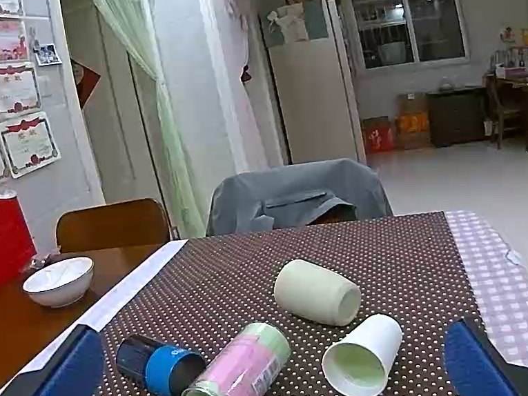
Which way do you tap the blue-banded dark cup at pixel [159, 366], left or right in this view, to open the gap between it and the white cup at pixel [362, 356]?
1: left 2: right
Answer:
1
Which way do you tap the pink-and-green cup at pixel [238, 377], left or right in this view, to close the gap between it and the white cup at pixel [362, 356]?
1: right 2: left
Answer:
1
Which way does the blue-banded dark cup at pixel [159, 366] travel if it's shoved inward, toward the photo's middle, right or left?
1: right 2: left
Answer:
1
With y measured downward from the top of the image, whose center has the lower y number, the pink-and-green cup at pixel [238, 377] or the cream cup at pixel [317, 294]?
1: the pink-and-green cup 2: the cream cup
Answer:
2
